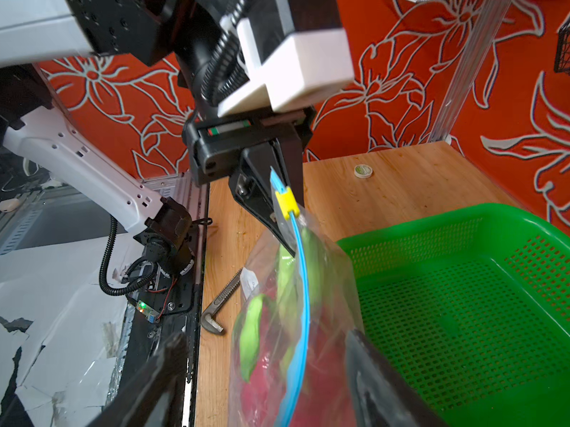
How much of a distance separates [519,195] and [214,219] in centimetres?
72.4

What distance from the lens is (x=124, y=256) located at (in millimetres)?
507

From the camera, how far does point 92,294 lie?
0.454m

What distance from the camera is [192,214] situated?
593 mm

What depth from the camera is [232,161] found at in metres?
0.178

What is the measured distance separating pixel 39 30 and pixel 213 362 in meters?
0.426

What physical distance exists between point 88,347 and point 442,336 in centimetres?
58.7

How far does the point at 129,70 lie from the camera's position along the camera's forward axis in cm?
50.7

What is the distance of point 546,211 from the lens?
0.560 meters

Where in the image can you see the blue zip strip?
(305, 298)

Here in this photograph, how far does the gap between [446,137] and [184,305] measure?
856mm

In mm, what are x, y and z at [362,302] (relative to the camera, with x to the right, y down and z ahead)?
(136, 147, 439)

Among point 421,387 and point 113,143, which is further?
point 113,143

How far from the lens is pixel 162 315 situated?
16.66 inches

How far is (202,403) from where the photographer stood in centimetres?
34.5

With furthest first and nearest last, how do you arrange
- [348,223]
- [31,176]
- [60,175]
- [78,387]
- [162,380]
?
[31,176] > [348,223] > [78,387] > [60,175] > [162,380]

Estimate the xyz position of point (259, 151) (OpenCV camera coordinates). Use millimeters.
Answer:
(-19, -44, 178)

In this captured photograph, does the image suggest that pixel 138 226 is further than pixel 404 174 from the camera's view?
No
